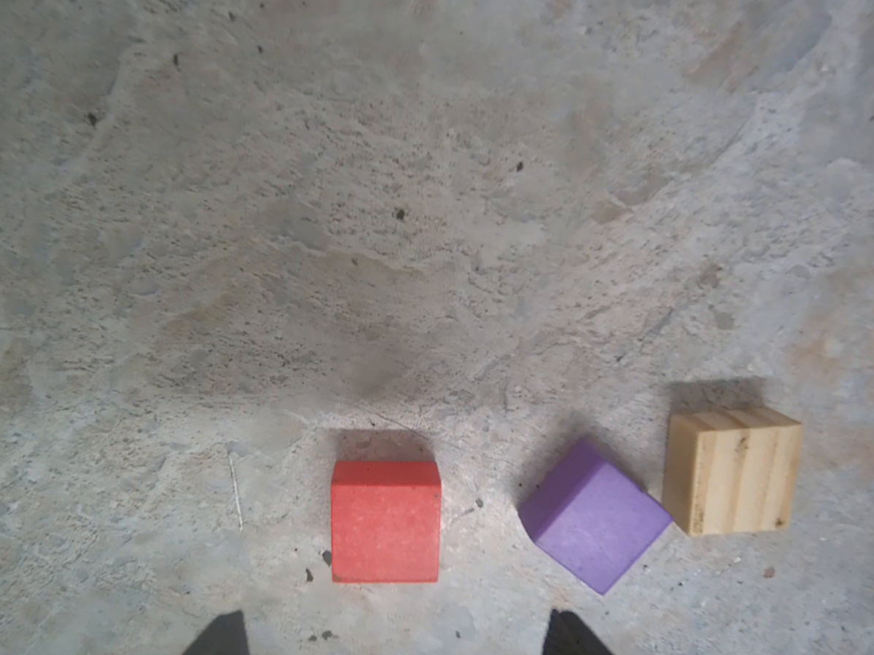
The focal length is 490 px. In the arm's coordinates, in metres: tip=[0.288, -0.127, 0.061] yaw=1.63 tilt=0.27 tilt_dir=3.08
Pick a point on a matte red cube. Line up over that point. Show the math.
Matte red cube: pixel (385, 532)
Going straight down, the gripper lands at: (386, 522)
Gap right in the image ~ 0.000 m
Gap up in the image ~ -0.003 m
Image right, in the arm's axes = (cos(yaw), sin(yaw)) = (cos(1.63), sin(1.63)) = (-0.059, 0.998)
Image up, in the arm's axes = (-sin(yaw), cos(yaw)) = (-0.998, -0.059)
Move = gap right * image right + gap up * image up = 0.000 * (-0.059, 0.998) + (-0.003) * (-0.998, -0.059) = (0.003, 0.000) m
Target = tip + move = (0.288, -0.127) + (0.003, 0.000) = (0.291, -0.127) m
Length of the move = sqrt(0.003**2 + 0.000**2) = 0.003 m
Lined up already (within 0.02 m)? 0.003 < 0.02, so yes
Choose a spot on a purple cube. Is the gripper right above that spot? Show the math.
Purple cube: pixel (596, 527)
Going straight down, the gripper lands at: (386, 522)
Gap right in the image ~ 0.059 m
Gap up in the image ~ -0.002 m
Image right, in the arm's axes = (cos(yaw), sin(yaw)) = (cos(1.63), sin(1.63)) = (-0.059, 0.998)
Image up, in the arm's axes = (-sin(yaw), cos(yaw)) = (-0.998, -0.059)
Move = gap right * image right + gap up * image up = 0.059 * (-0.059, 0.998) + (-0.002) * (-0.998, -0.059) = (-0.001, 0.059) m
Target = tip + move = (0.288, -0.127) + (-0.001, 0.059) = (0.287, -0.068) m
Length of the move = sqrt((-0.001)**2 + 0.059**2) = 0.059 m
Lined up (within 0.02 m)? 0.059 >= 0.02, so no
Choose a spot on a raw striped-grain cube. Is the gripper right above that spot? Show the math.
Raw striped-grain cube: pixel (732, 472)
Going straight down, the gripper lands at: (386, 522)
Gap right in the image ~ 0.096 m
Gap up in the image ~ 0.012 m
Image right, in the arm's axes = (cos(yaw), sin(yaw)) = (cos(1.63), sin(1.63)) = (-0.059, 0.998)
Image up, in the arm's axes = (-sin(yaw), cos(yaw)) = (-0.998, -0.059)
Move = gap right * image right + gap up * image up = 0.096 * (-0.059, 0.998) + 0.012 * (-0.998, -0.059) = (-0.018, 0.095) m
Target = tip + move = (0.288, -0.127) + (-0.018, 0.095) = (0.270, -0.032) m
Length of the move = sqrt((-0.018)**2 + 0.095**2) = 0.097 m
Lined up (within 0.02 m)? 0.097 >= 0.02, so no
